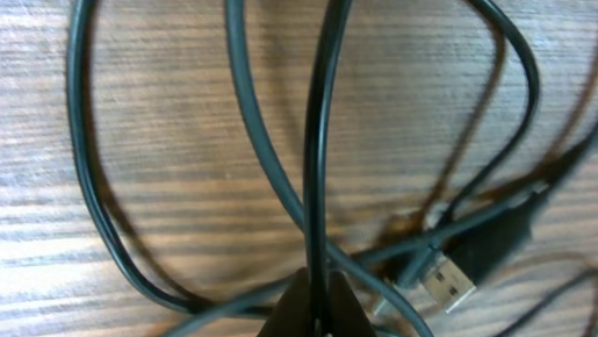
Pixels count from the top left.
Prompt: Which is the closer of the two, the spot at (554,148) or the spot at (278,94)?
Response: The spot at (278,94)

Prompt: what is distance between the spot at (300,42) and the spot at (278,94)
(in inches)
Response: 0.6 inches

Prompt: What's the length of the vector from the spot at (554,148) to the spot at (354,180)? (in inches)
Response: 2.8 inches

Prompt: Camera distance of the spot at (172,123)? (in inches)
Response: 3.7 inches

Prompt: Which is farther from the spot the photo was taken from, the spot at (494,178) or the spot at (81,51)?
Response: The spot at (494,178)

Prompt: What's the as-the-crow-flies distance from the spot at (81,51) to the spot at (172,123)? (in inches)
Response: 1.0 inches

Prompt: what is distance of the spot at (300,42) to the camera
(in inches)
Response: 3.7 inches

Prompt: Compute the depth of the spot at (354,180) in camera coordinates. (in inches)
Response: 4.3 inches

